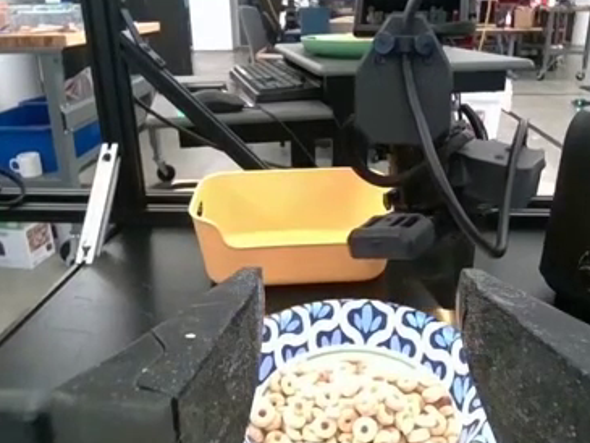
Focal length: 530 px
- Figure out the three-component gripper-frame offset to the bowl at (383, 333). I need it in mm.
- The move is 40 millimetres to the right, 175 millimetres down and 237 millimetres forward.
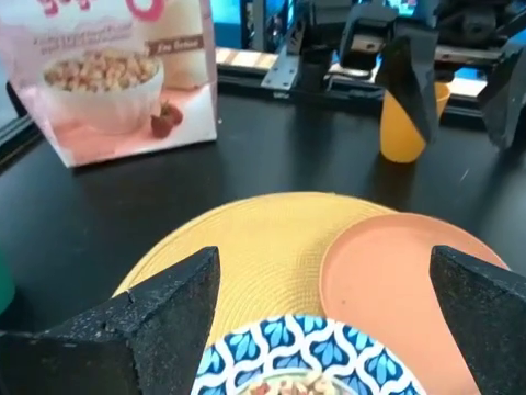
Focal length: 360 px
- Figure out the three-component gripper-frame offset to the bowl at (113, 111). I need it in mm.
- The move is 233 millimetres to the left, 11 millimetres up and 347 millimetres forward.
